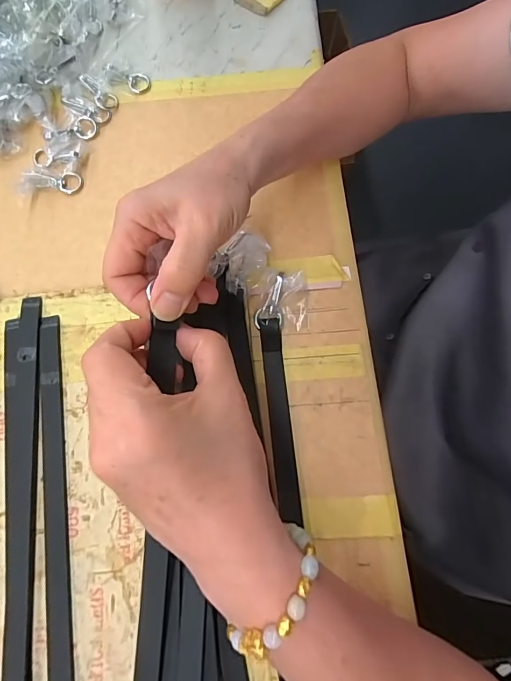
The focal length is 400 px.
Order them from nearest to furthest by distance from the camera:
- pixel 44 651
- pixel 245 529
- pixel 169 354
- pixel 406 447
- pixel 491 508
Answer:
1. pixel 245 529
2. pixel 169 354
3. pixel 44 651
4. pixel 491 508
5. pixel 406 447

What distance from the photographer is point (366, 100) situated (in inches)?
11.59

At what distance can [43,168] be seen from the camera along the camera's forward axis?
33.1 cm

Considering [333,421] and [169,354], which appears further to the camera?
[333,421]

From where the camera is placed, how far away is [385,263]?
0.521 m

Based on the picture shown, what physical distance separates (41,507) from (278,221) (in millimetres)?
282

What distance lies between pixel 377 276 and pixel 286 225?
222 mm

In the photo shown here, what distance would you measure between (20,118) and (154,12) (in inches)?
7.51

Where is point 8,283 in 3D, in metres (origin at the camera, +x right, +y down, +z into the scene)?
(-0.215, -0.054, 0.324)

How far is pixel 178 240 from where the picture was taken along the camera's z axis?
0.698ft

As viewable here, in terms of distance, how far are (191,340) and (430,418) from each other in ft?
0.910

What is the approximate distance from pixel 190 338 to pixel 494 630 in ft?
1.838

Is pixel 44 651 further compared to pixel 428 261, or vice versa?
pixel 428 261

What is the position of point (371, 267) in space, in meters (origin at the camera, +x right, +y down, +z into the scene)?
(0.148, -0.108, 0.528)

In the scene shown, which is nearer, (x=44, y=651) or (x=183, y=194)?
(x=183, y=194)

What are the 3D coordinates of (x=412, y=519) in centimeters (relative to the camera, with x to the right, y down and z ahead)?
(14.2, 15.1, 44.1)

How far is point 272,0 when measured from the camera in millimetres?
359

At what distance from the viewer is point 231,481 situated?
20.1cm

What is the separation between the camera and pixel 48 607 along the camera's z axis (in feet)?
0.992

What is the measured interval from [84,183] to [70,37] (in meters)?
0.174

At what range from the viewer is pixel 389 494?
1.057 ft

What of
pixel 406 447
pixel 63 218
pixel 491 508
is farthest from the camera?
pixel 406 447

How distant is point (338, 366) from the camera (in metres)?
0.329
